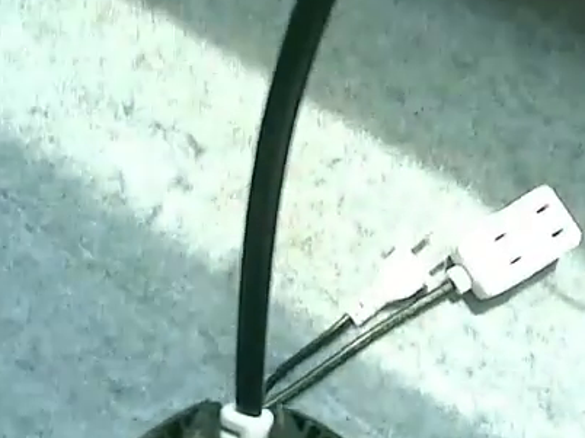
Q1. Grasp planning: width of the plug located at [520, 239]? Report lengths in millimeters. Return JSON.
A1. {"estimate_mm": 31}

Q2. Could you estimate how far the plug located at [520, 239] is from the camera? Report lengths in millimeters. Return JSON.
A2. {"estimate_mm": 283}

Q3. Check the length of the plug located at [520, 239]. Report lengths in millimeters. Return JSON.
A3. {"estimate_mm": 57}

